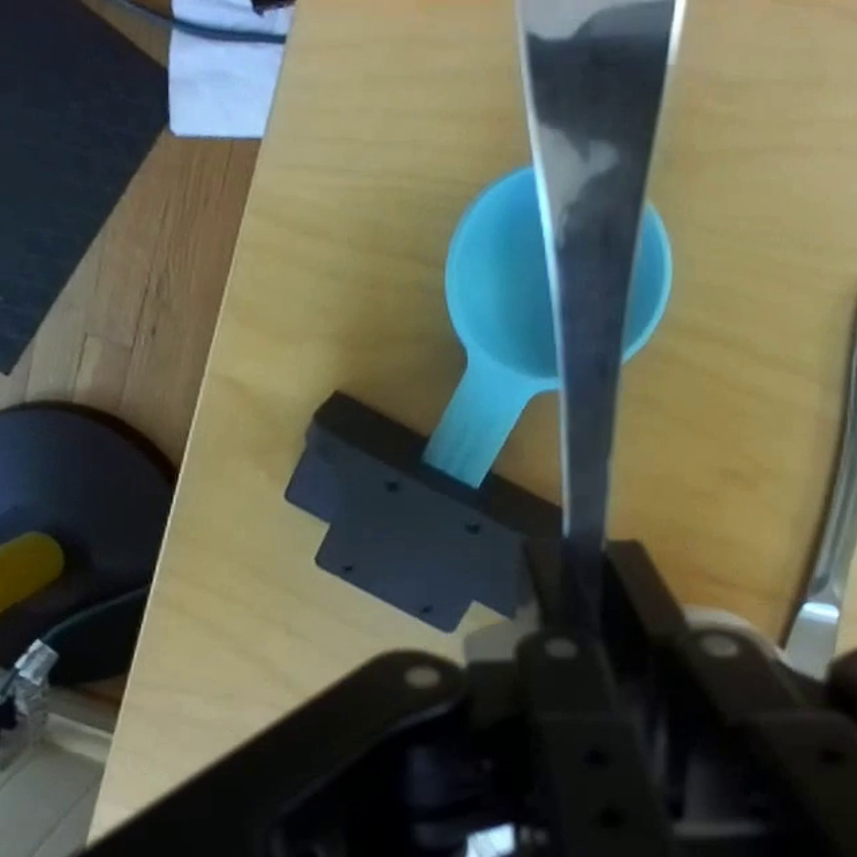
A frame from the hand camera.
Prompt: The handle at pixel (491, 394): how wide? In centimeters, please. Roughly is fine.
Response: About 2 cm across.

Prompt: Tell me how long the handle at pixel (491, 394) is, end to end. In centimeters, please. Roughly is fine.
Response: Around 4 cm long.

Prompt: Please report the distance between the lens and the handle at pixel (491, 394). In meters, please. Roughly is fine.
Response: About 0.33 m.

